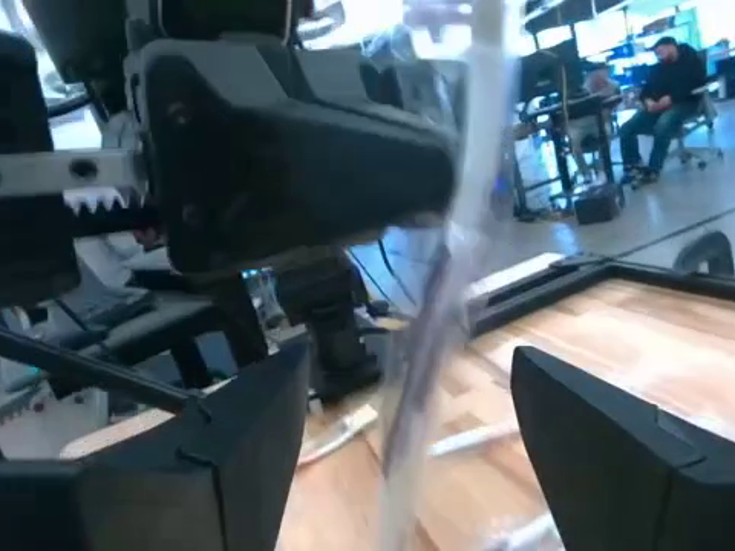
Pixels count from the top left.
The estimated depth of the spot at (431, 459) from the camera is 393 mm.
Looking through the camera, the spot at (506, 387) is about 463 mm away.
Between the spot at (666, 444) and the spot at (294, 293), the nearer to the camera turns out to be the spot at (666, 444).
